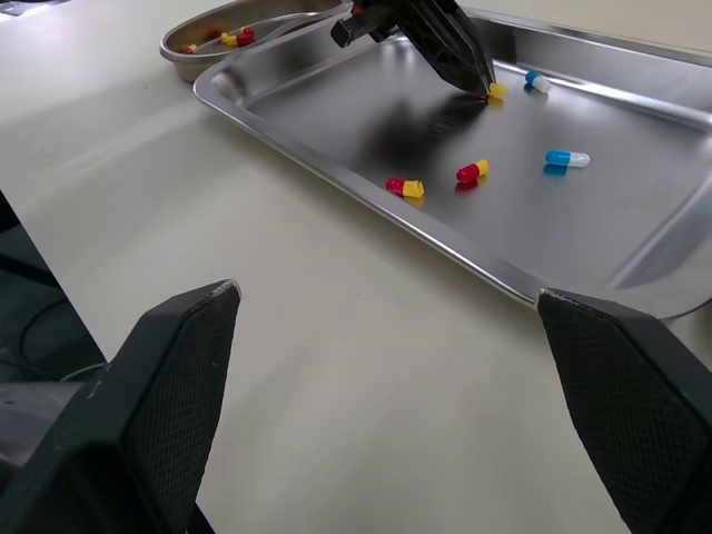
Prompt: Find the held capsule and give the pixel. Answer n/a if you can't see it.
Response: (496,88)

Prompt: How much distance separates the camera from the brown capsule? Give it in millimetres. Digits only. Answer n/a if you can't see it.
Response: n/a

Prompt: The point at (561,49) — depth? Give it in millimetres. Digits only.
Response: 278

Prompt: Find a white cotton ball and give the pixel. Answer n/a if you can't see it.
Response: n/a

